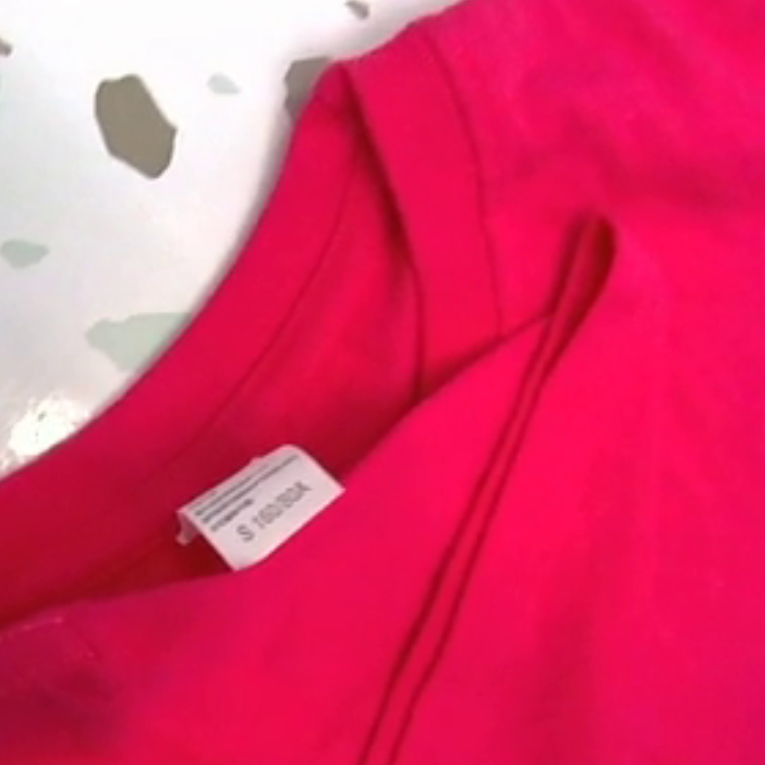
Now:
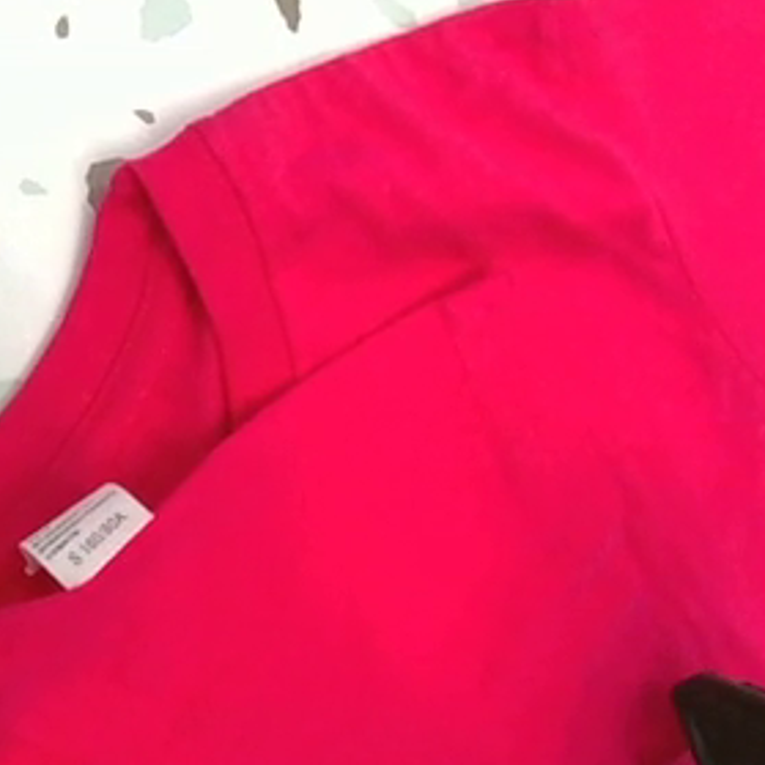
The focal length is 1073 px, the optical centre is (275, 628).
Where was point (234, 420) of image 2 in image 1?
[427, 383]
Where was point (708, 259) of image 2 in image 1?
out of view
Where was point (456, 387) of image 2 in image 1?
[676, 360]
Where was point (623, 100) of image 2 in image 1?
out of view
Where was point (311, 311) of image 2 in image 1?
[526, 258]
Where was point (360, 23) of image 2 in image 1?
out of view
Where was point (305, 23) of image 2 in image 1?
out of view
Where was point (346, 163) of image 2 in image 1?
[587, 83]
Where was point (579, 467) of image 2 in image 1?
out of view
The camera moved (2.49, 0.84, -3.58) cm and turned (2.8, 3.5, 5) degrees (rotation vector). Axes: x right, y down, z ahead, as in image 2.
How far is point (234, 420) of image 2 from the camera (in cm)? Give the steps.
Match in image 1: (427, 383)
Lens distortion: small
Corrected for the turn = (427, 383) rotated by (-2.8, -3.5, -5) degrees = (340, 430)
Shift in x = 340 - 234 = 106 px
Pixels from centre = 340 - 275 = 65 px
Depth = (focal length · move right - pixels from centre · move ahead) / shift = (1073 · 2.49 - 65 · (-3.58)) / 106 = (2671.77 - (-232.7)) / 106 = 2904.47 / 106 = 27.4 cm
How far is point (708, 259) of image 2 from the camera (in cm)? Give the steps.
Match in image 1: out of view, so can't triangulate
Depth by eye ≈ 34.9 cm
